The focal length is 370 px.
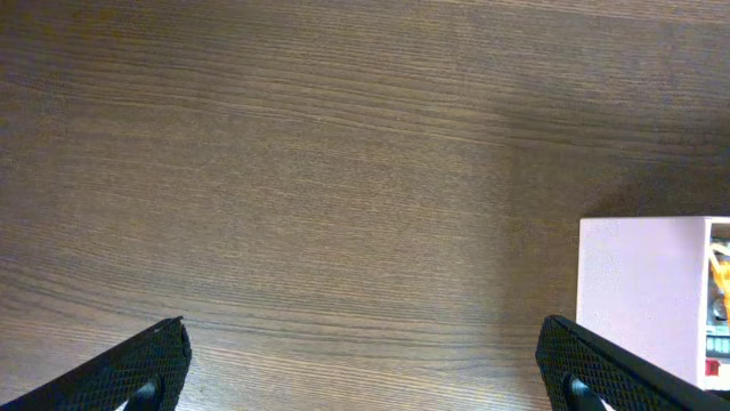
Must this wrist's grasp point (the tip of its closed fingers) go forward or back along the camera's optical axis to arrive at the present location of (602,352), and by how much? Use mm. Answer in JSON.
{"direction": "back", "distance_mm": 23}

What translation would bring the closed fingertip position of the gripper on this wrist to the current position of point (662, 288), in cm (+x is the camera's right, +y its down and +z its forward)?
(15.1, 0.8, 9.0)

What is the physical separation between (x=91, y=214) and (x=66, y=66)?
12.0 cm

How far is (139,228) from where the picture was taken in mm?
284

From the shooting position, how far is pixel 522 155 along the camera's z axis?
273mm

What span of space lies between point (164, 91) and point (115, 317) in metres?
0.179

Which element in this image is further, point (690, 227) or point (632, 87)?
point (632, 87)

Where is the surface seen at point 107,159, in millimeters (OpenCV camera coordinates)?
(-203, -37, 288)

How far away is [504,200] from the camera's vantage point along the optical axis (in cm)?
27.2

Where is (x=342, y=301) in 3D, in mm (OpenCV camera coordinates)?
(-18, 71, 274)

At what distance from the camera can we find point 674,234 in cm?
17.9

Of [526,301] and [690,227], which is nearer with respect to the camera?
[690,227]

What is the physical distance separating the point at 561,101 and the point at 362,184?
161mm

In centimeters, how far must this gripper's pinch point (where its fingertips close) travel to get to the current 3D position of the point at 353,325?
18.6

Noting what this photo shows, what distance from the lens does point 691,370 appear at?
0.552 ft

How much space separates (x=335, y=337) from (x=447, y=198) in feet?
0.433

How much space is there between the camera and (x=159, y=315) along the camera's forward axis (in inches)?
11.03

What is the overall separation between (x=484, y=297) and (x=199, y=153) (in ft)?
0.789

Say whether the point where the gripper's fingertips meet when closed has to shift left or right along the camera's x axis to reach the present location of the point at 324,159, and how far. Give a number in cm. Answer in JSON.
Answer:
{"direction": "left", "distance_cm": 3.1}

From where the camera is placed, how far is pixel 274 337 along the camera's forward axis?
27.5 centimetres

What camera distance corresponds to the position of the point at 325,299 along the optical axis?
275 mm

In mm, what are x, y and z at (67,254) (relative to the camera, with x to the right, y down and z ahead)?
(-233, 37, 286)

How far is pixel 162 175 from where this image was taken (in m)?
0.285

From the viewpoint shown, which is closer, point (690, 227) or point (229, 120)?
point (690, 227)

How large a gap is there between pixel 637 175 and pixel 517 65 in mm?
119
